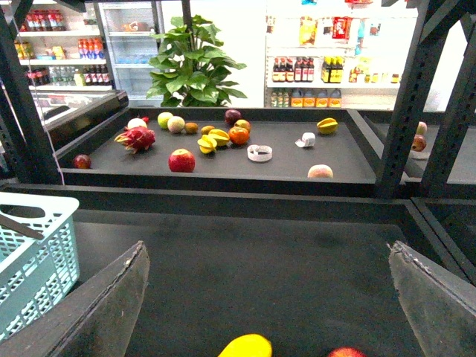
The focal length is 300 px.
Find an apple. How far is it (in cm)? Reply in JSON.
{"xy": [181, 159], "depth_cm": 106.4}
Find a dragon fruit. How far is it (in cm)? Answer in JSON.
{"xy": [137, 137], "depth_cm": 123.2}
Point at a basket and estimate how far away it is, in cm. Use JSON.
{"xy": [39, 269], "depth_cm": 50.6}
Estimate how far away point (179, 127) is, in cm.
143.9
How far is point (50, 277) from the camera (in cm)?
54.5
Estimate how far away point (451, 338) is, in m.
0.074
